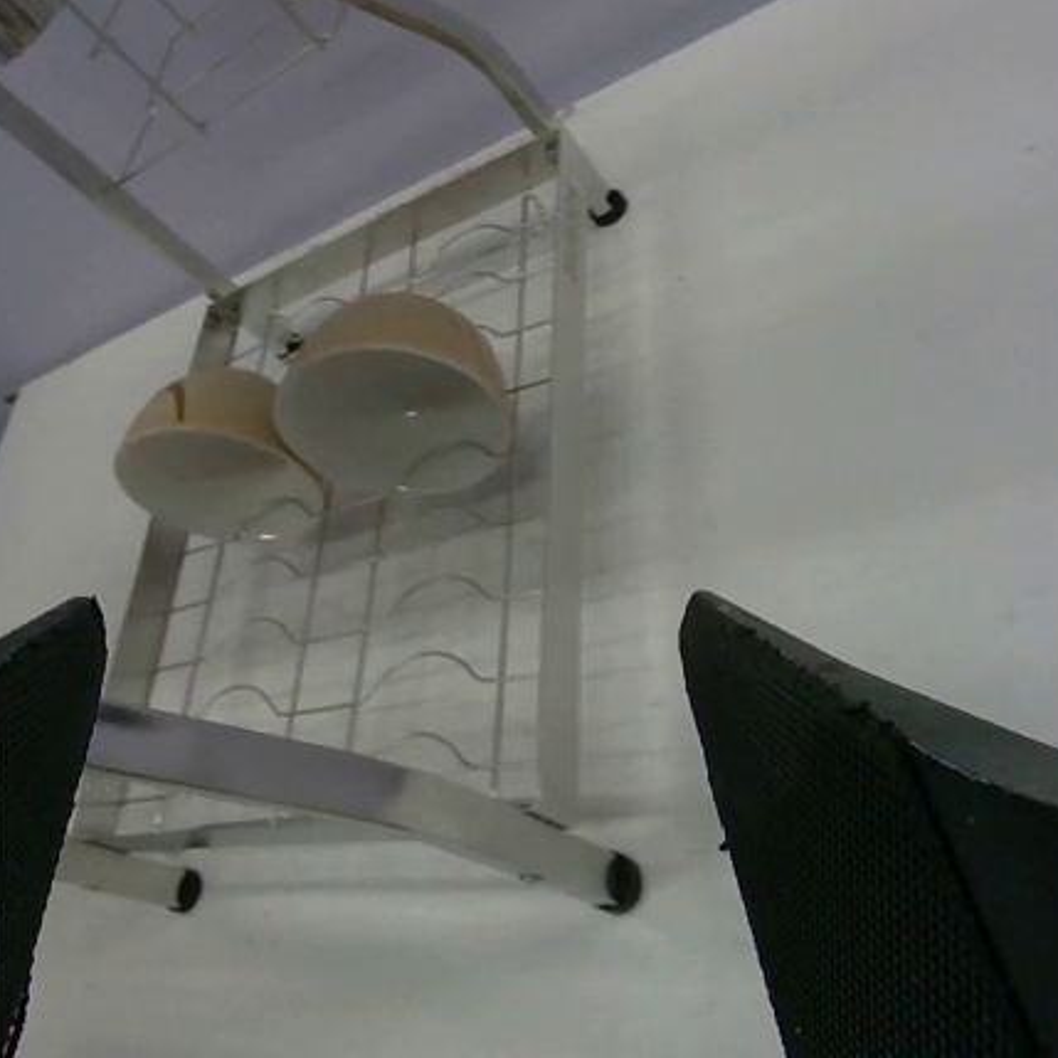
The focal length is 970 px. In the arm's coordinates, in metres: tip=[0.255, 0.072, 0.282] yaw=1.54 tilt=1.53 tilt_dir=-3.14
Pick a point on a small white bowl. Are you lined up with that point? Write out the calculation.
Small white bowl: at (203, 459)
Spot straight below the gripper: (909, 916)
Offset right in the image: about -0.252 m
Offset up in the image: about 0.238 m
Image right, in the arm's axes = (cos(yaw), sin(yaw)) = (cos(1.54), sin(1.54)) = (0.031, 1.000)
Image up, in the arm's axes = (-sin(yaw), cos(yaw)) = (-1.000, 0.031)
Move = offset right * image right + offset up * image up = -0.252 * (0.031, 1.000) + 0.238 * (-1.000, 0.031) = (-0.246, -0.245) m
New position = tip + move = (0.255, 0.072) + (-0.246, -0.245) = (0.009, -0.173) m
Distance to move = sqrt((-0.246)^2 + (-0.245)^2) = 0.347 m
Lined up (within 0.02 m)? 0.347 >= 0.02, so no
